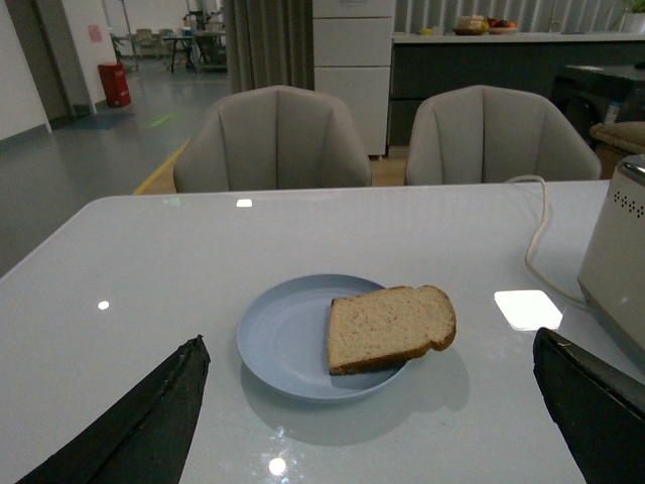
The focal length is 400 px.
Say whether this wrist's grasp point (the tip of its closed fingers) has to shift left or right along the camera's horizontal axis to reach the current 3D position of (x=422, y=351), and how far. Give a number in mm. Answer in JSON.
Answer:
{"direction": "right", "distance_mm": 89}

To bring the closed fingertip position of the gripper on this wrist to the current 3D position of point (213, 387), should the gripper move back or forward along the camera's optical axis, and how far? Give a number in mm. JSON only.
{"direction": "forward", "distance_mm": 303}

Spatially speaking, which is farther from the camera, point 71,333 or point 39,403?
point 71,333

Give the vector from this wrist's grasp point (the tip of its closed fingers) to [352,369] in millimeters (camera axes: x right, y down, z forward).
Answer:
(21, 100, 299)

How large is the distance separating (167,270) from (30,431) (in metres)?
0.27

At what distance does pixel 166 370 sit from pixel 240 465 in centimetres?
29.8

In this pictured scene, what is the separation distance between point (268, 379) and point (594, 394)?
0.35 meters

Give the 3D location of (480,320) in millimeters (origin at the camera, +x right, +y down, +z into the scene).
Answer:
(191, 88, 487)

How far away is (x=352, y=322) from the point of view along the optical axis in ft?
1.47

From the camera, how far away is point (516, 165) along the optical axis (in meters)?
1.02

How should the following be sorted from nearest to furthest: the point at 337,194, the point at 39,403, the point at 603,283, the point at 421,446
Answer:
the point at 421,446 < the point at 39,403 < the point at 603,283 < the point at 337,194

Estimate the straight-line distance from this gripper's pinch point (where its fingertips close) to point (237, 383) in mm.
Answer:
341

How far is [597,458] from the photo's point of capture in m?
0.08

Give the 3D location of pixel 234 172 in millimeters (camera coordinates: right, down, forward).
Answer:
(-223, -189, 1017)

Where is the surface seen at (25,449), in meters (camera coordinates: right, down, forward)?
(-0.262, 0.178, 0.353)

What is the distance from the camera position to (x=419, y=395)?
1.286 ft

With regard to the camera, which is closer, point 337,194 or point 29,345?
point 29,345

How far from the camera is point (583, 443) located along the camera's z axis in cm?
8.4

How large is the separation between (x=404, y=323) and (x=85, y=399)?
1.090ft

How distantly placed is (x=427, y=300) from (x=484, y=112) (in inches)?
30.06

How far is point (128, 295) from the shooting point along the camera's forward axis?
547 millimetres

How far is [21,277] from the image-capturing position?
0.59 metres

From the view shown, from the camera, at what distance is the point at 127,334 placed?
479 millimetres

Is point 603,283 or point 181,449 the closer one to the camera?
point 181,449

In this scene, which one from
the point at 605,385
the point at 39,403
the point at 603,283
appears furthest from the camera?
the point at 603,283

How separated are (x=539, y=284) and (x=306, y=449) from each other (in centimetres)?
38.8

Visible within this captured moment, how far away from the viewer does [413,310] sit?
437mm
